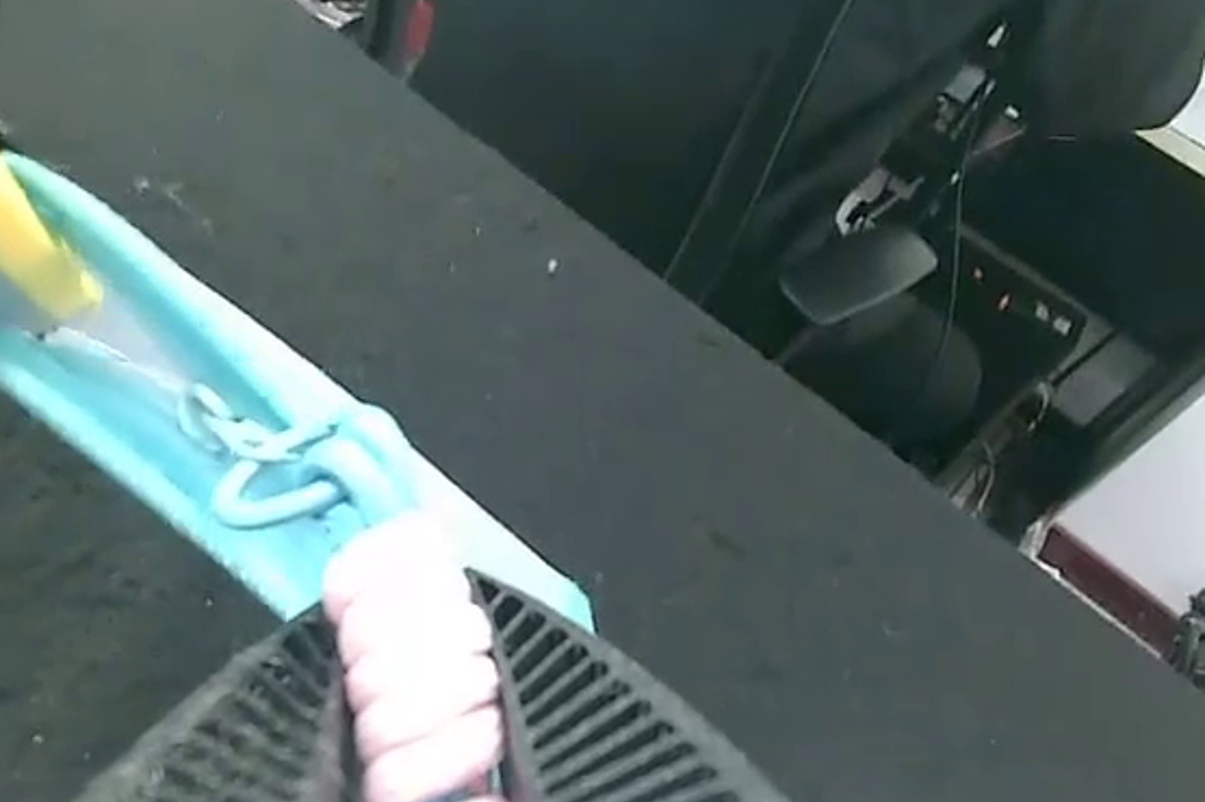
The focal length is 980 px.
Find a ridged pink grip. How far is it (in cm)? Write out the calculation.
Pixel: (408, 725)
Edge pixels: (353, 712), (498, 685)
Size in the image = √((498 − 353)² + (712 − 685)²) = 147 px
Actual size ≈ 1.7 cm
Distance = focal length × actual size ÷ size in the image = 980 × 1.7 ÷ 147 = 11.3 cm
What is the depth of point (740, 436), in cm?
42.1
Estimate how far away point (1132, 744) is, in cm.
37.7
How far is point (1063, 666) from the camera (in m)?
0.394
